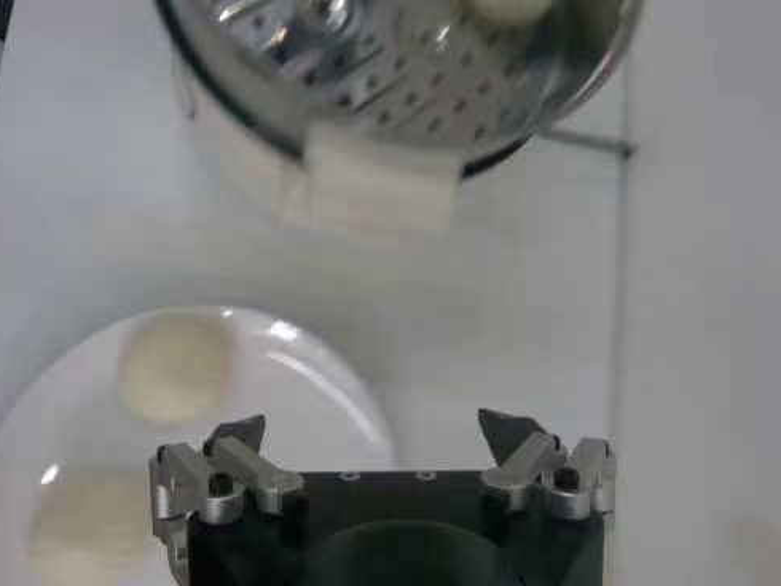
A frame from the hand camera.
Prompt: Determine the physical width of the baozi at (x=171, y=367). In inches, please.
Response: 3.3 in

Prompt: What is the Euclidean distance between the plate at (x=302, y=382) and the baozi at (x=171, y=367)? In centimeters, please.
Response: 10.4 cm

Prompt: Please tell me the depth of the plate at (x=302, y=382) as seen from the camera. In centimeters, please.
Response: 43.3 cm

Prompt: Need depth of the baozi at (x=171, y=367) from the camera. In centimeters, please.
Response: 40.9 cm

